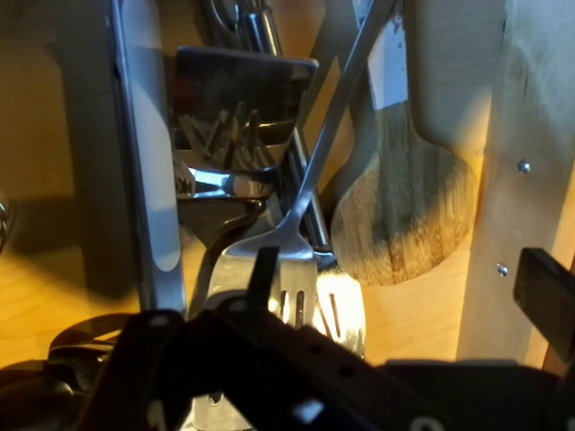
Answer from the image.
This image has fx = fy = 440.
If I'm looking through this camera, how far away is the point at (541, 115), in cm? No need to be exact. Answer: 23 cm
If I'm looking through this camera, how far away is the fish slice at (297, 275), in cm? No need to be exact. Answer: 27 cm
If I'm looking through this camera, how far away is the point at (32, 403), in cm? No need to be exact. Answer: 24 cm
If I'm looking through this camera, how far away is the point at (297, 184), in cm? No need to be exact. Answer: 25 cm
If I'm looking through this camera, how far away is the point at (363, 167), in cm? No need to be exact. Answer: 26 cm
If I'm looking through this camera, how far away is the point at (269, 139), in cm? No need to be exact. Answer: 21 cm
